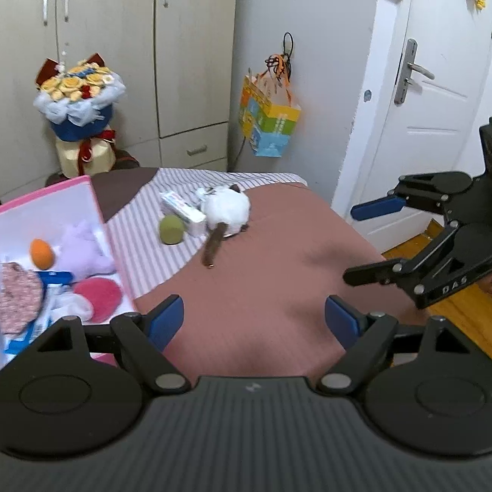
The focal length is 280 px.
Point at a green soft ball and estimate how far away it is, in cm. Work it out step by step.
Pixel: (172, 229)
Endpoints: (172, 214), (172, 245)
Apparent size = 245 − 214 = 31 px
Real size ≈ 4.7 cm
Distance from the camera = focal length × real size ÷ apparent size = 280 × 4.7 ÷ 31 = 42.5 cm
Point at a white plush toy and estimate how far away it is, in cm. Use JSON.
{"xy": [228, 210], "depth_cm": 42.2}
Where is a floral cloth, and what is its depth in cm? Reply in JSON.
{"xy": [17, 299], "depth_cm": 25.5}
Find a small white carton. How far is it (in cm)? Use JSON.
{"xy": [182, 206], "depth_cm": 42.9}
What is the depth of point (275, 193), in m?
0.569
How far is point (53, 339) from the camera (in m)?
0.071
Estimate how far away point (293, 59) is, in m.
0.809
